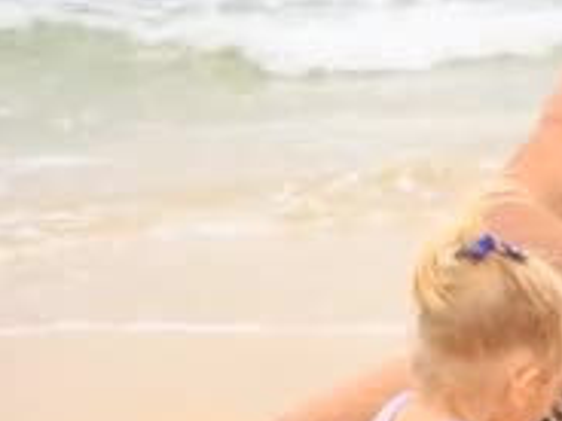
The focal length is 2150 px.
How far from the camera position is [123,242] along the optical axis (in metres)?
6.60

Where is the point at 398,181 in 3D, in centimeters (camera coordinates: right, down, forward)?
(42, -10, 760)

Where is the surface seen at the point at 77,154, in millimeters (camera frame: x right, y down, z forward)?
(-762, -212, 8169)

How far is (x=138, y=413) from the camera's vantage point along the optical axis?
4.93 meters

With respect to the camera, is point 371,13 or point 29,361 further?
point 371,13

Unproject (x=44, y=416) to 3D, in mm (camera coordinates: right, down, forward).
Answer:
(-535, 467, 4901)

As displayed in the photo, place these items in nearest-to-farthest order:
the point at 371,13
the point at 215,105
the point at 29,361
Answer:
the point at 29,361, the point at 215,105, the point at 371,13

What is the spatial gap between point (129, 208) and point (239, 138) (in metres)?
1.57

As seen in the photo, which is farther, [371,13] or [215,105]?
[371,13]

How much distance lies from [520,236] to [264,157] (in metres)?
4.27

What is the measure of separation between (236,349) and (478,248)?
2363 millimetres

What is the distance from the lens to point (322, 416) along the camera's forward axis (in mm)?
4287

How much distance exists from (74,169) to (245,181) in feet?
2.14

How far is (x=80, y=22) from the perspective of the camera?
11.0 m

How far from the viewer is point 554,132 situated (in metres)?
4.15

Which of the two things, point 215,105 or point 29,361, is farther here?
point 215,105

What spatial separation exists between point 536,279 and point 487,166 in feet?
15.9

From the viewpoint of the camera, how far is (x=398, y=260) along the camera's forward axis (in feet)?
21.0

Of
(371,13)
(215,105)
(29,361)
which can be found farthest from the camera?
(371,13)

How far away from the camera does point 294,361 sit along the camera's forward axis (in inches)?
211

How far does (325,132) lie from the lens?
881 centimetres

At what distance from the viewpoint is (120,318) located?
5685 mm

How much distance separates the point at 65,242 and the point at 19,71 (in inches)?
149
